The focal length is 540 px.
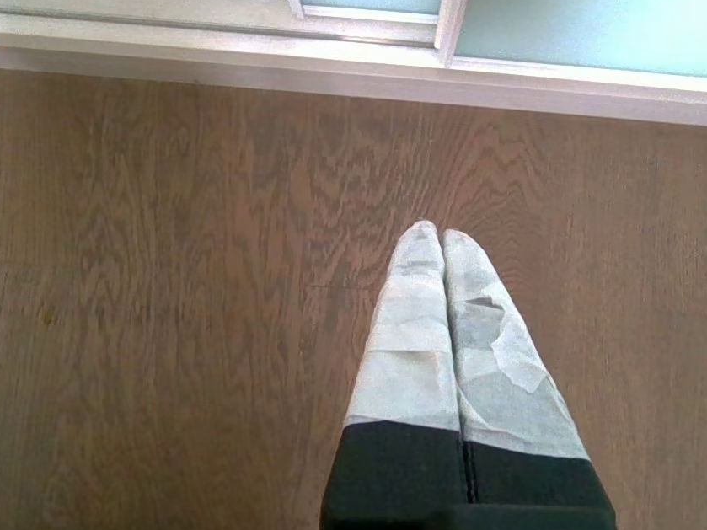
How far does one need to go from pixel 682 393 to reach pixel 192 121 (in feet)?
2.16

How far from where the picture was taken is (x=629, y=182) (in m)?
0.63

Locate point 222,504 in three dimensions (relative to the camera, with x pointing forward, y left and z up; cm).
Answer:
(60.6, 14.5, -26.7)

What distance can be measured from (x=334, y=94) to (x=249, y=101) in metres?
0.10

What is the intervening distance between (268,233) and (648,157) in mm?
466

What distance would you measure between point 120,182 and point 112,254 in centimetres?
8.4

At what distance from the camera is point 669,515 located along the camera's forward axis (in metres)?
0.59

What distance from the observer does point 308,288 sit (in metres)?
0.62

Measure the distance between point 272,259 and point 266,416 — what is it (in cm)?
17.8

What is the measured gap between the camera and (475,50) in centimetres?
54.4

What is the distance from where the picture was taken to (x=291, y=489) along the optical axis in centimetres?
60.4

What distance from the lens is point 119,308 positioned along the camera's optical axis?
629 mm

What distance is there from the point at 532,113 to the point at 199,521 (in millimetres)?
609

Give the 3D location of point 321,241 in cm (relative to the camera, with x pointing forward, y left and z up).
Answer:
(63.0, 3.6, 2.7)

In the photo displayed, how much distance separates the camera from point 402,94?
2.085 ft

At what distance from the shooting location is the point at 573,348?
615 millimetres

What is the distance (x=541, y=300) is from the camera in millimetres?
621

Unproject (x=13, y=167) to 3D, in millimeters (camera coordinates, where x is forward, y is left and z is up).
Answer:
(648, 393, 113)
